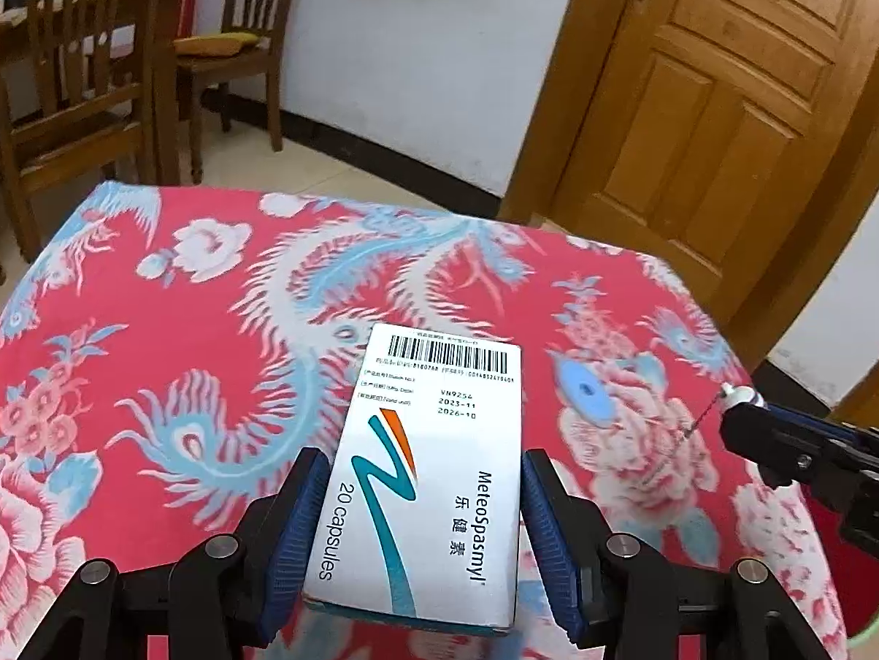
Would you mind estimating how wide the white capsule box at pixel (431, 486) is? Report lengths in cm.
4.9 cm
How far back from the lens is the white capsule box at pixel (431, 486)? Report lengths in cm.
11.0 cm
